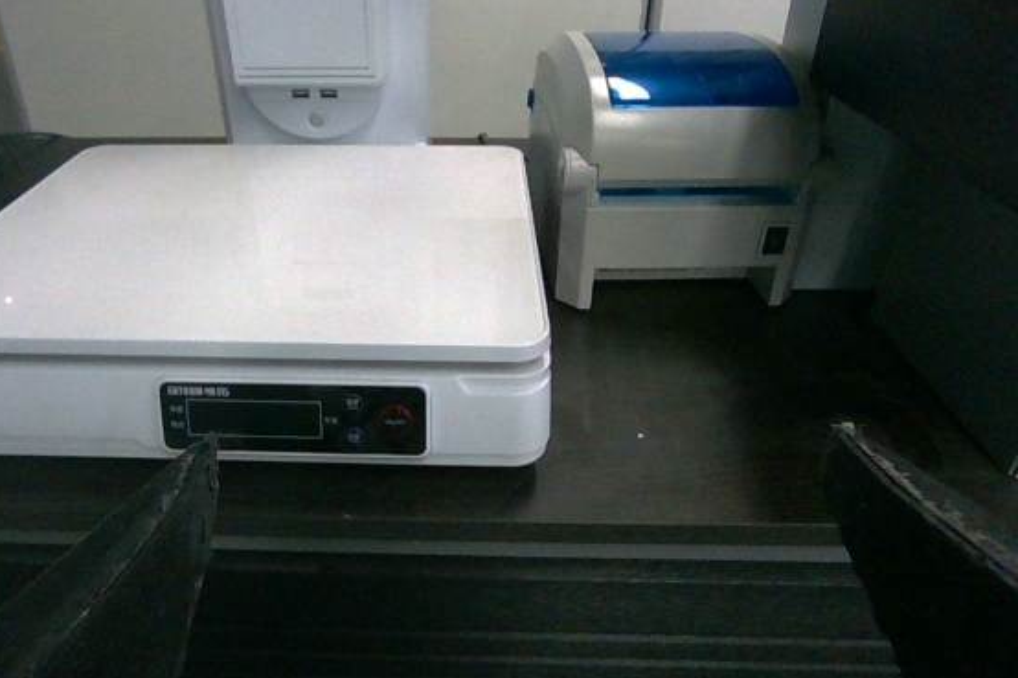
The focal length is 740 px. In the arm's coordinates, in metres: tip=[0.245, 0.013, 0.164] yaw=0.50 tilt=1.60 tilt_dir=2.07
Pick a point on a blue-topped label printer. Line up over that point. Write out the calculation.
Blue-topped label printer: at (678, 160)
Spot straight below the gripper: below the picture
Gap right in the picture ≈ 0.142 m
Gap up in the picture ≈ 0.394 m
Picture right, in the arm's axes = (cos(yaw), sin(yaw)) = (cos(0.50), sin(0.50)) = (0.878, 0.479)
Picture up, in the arm's axes = (-sin(yaw), cos(yaw)) = (-0.479, 0.878)
Move = gap right × picture right + gap up × picture up = 0.142 × (0.878, 0.479) + 0.394 × (-0.479, 0.878) = (-0.064, 0.414) m
Goal = tip + move = (0.245, 0.013) + (-0.064, 0.414) = (0.181, 0.427) m
Length of the move = √((-0.064)² + 0.414²) = 0.419 m
Lined up already (within 0.02 m)? 0.419 ≥ 0.02, so no
